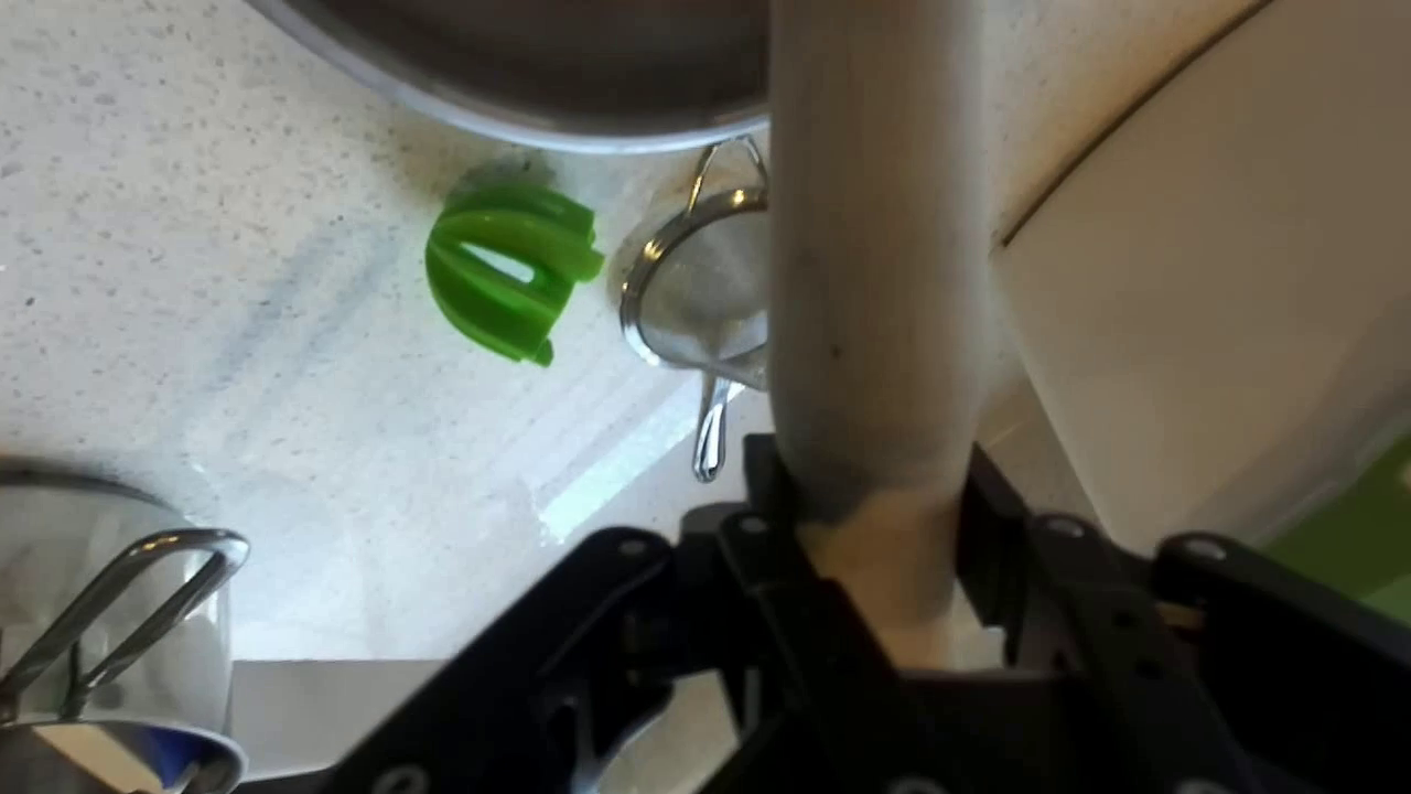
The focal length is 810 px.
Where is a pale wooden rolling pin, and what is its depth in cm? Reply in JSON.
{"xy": [879, 323], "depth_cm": 13.4}
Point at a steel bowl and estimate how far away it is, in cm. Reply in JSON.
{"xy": [668, 56], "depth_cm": 22.3}
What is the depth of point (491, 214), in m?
0.26
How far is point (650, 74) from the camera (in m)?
0.22
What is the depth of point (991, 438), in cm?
65.4
